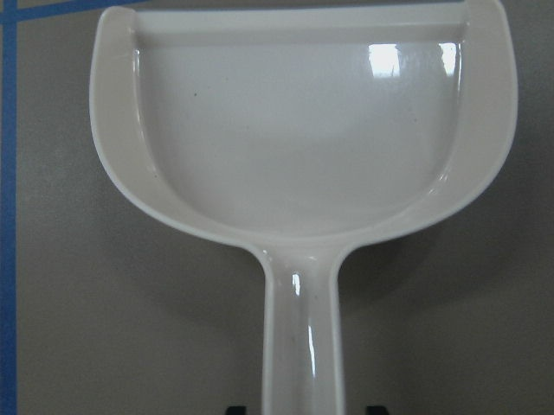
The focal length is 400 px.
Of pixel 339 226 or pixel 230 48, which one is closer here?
pixel 339 226

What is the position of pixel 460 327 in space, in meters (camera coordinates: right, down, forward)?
(0.102, 0.065, 0.223)

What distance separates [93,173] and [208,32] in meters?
0.113

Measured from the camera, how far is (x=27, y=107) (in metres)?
0.265

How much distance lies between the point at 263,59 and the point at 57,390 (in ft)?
0.751

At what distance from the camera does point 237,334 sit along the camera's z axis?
22.8cm

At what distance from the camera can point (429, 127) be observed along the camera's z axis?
0.241 metres

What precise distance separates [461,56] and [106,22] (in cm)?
21.8

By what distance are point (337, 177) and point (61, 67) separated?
0.650 ft

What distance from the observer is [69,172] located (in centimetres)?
25.3

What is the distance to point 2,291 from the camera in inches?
9.45

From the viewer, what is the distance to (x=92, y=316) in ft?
0.769

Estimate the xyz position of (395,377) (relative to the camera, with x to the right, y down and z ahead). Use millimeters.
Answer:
(64, 92, 220)

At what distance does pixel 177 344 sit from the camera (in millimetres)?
229

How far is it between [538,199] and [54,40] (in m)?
0.328

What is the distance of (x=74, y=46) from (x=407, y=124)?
0.226m

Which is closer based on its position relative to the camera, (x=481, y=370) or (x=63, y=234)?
(x=481, y=370)

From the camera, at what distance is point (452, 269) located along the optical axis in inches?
9.06

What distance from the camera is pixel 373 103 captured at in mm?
244

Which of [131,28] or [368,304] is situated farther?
[131,28]

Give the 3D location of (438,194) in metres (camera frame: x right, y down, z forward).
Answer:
(0.091, -0.009, 0.229)
